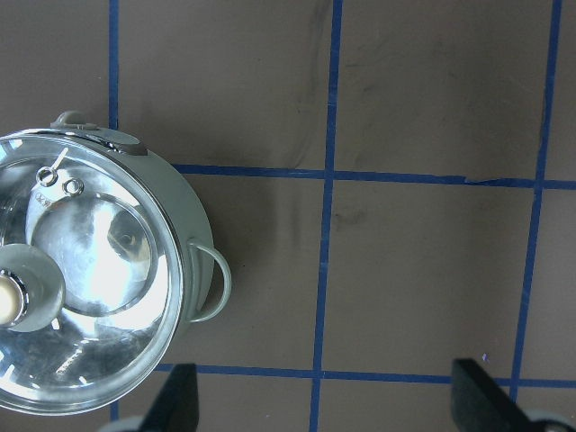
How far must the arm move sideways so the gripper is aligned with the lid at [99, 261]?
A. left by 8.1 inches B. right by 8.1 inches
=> A. left by 8.1 inches
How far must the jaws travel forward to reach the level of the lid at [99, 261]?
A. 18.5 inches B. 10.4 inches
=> B. 10.4 inches
